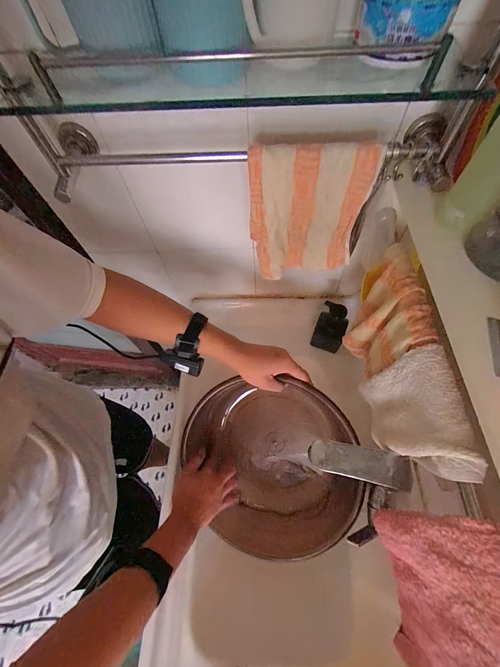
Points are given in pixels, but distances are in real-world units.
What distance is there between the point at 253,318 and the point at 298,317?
116 millimetres

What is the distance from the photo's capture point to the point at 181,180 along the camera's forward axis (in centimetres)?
39.8

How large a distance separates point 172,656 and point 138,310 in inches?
21.36

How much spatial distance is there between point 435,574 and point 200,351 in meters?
0.379

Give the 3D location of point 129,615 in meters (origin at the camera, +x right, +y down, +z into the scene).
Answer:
(-0.140, 0.329, 0.315)

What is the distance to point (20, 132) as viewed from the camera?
34.9 cm

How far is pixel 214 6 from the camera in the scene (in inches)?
7.78

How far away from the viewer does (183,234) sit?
52.6cm

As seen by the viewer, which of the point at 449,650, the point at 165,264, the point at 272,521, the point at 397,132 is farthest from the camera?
the point at 165,264

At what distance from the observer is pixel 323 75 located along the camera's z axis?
24.6 cm

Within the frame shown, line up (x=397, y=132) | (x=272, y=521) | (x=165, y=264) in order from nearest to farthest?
(x=397, y=132) → (x=272, y=521) → (x=165, y=264)

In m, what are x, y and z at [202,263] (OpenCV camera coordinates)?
(-0.106, -0.156, 0.603)

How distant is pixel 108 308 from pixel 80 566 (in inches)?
17.11

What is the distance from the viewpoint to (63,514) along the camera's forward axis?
1.352ft

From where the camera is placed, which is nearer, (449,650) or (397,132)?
(449,650)

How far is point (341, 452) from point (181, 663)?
1.396 ft

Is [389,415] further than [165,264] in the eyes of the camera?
No

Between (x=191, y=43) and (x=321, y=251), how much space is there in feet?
0.964

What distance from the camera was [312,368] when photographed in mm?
634

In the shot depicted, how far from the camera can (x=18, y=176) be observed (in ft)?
1.384

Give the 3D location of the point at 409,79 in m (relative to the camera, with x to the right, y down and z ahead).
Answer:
(0.149, -0.237, 0.251)

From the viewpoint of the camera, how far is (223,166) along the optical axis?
1.126ft

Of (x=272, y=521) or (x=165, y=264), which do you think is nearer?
(x=272, y=521)
